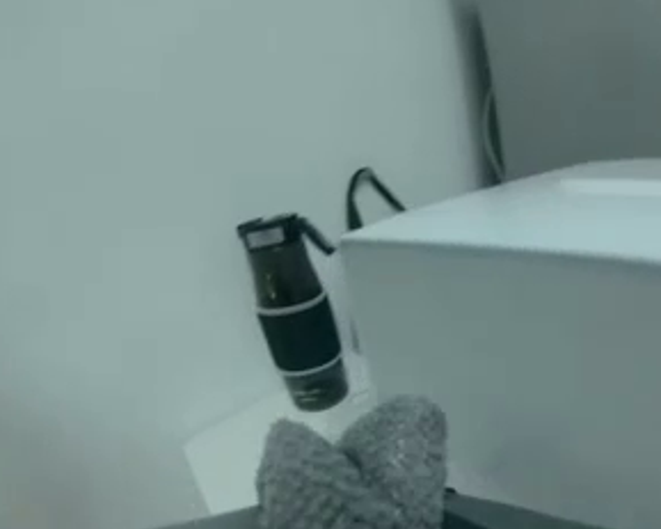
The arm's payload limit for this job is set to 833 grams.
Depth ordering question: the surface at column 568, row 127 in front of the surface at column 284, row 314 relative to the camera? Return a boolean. false
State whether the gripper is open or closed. The gripper is closed.
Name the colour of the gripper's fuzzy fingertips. Grey
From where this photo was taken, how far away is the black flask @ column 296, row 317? 40 cm
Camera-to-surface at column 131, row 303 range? 40 cm
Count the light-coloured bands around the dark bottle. Two
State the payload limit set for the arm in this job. The payload limit is 833 grams.
